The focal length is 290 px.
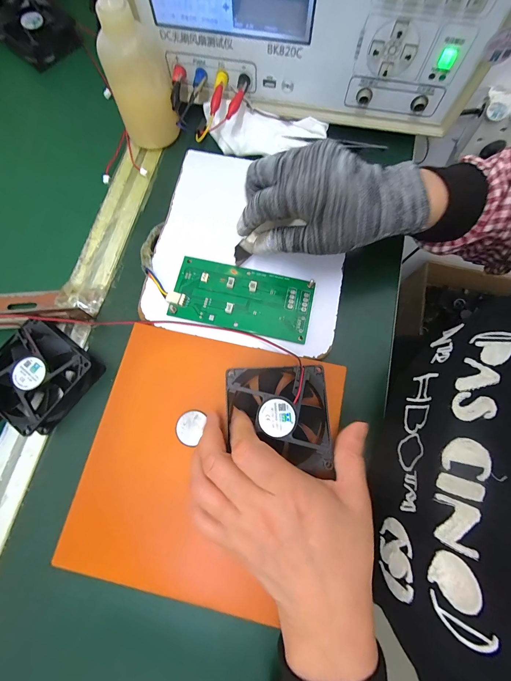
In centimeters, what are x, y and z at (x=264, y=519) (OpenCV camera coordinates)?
(0.5, 10.9, 17.6)

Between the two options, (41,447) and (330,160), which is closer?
(330,160)

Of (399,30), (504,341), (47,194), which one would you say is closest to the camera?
(504,341)

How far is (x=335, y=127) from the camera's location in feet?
1.115

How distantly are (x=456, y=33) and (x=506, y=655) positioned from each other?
43.9 cm

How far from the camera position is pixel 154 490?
0.799 ft

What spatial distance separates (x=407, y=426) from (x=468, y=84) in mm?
334

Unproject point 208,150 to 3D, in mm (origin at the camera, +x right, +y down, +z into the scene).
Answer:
(-53, -216, 329)

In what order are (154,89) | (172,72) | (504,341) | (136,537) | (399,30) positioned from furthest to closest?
(172,72), (154,89), (399,30), (136,537), (504,341)

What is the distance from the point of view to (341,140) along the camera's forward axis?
33.6 centimetres

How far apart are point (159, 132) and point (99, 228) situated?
132 millimetres

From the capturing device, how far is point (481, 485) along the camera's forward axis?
0.164m

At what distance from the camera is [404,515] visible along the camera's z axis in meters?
0.196

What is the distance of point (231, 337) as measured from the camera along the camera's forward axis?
0.899ft

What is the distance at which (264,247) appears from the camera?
0.261m

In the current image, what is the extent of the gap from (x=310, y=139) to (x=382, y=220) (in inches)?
7.40

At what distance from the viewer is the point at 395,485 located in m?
0.211

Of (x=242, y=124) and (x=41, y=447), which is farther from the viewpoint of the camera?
(x=242, y=124)

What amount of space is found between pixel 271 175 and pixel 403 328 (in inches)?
27.39

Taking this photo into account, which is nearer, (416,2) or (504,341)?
(504,341)

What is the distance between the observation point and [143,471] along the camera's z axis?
24.7 centimetres

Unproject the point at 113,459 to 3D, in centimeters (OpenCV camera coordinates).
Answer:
(-12.2, 10.2, 24.9)

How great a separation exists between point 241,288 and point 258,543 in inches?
8.12
